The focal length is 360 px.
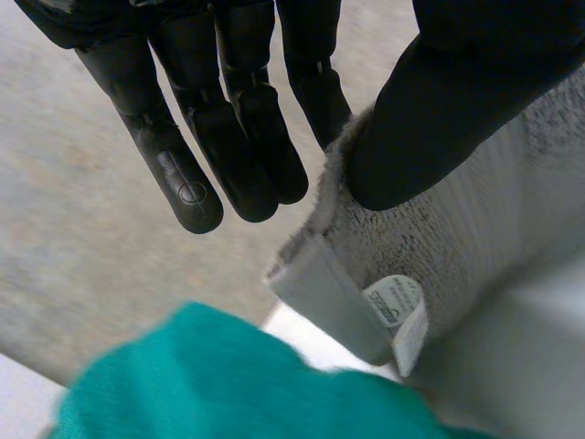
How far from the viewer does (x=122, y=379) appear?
9.25 inches

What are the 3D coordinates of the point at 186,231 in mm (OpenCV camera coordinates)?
(-181, 16, 606)

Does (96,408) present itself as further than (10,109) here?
No

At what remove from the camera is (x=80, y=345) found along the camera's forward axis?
58.5cm

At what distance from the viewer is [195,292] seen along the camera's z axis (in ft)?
2.018

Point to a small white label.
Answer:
[398, 305]

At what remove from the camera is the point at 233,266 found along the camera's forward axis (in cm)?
62.5

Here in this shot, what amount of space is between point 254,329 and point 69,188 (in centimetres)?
50.4

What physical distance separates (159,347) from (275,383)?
0.330ft

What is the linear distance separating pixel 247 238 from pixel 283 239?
0.064 m

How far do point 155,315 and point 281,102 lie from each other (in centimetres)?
42.3

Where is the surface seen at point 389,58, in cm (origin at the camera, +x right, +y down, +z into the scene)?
(17.7, -30.3, 65.6)

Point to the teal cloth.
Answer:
[248,383]

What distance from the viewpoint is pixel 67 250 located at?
1.878ft

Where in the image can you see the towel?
[438,247]

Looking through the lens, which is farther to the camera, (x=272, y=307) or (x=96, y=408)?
(x=272, y=307)

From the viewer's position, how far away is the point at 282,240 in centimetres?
63.8

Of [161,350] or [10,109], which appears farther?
[10,109]

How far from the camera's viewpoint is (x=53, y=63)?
552 mm

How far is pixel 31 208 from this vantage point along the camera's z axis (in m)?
0.559
